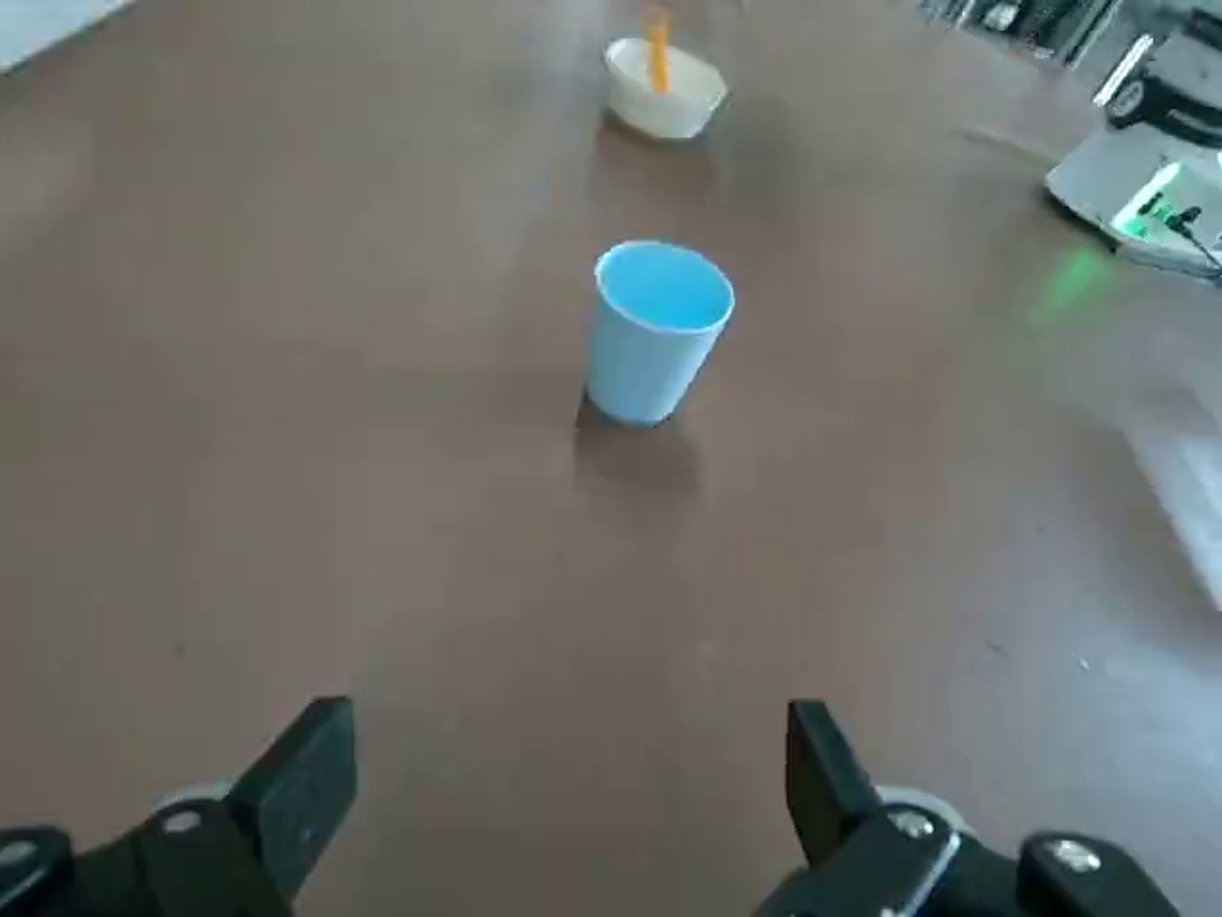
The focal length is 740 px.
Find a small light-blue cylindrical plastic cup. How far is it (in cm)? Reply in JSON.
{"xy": [663, 297], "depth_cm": 43.8}
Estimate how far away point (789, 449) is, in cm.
47.0
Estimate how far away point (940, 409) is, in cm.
54.2
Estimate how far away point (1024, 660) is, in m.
0.410
